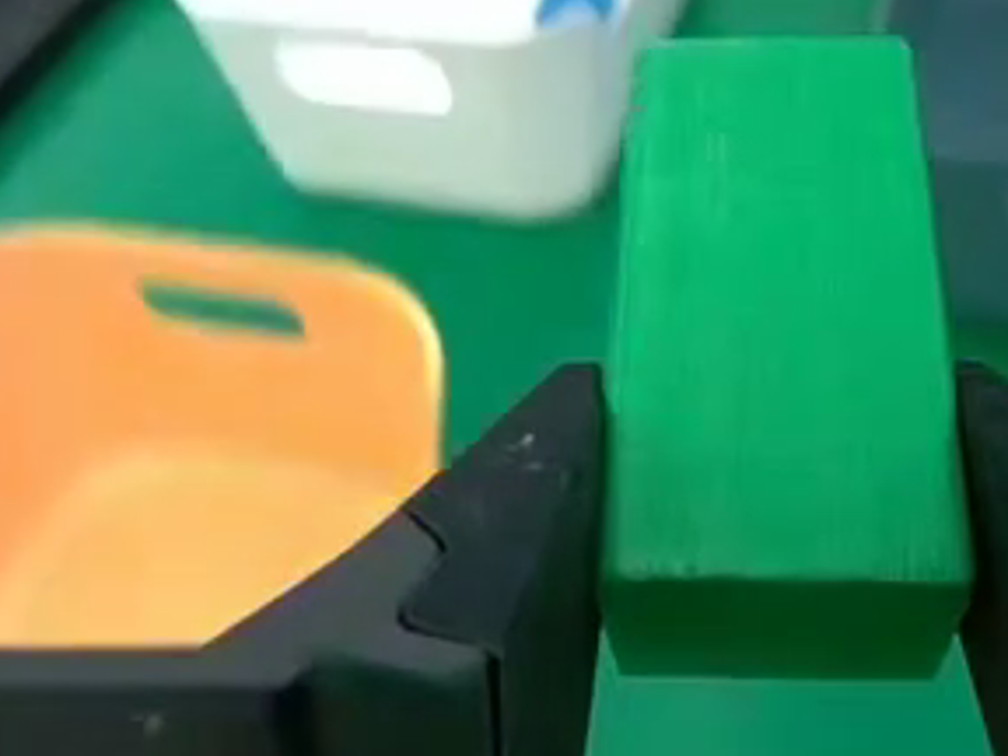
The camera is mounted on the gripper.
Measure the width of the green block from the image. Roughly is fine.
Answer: 3 cm.
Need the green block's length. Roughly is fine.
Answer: 6 cm.
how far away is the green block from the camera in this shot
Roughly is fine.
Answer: 9 cm.
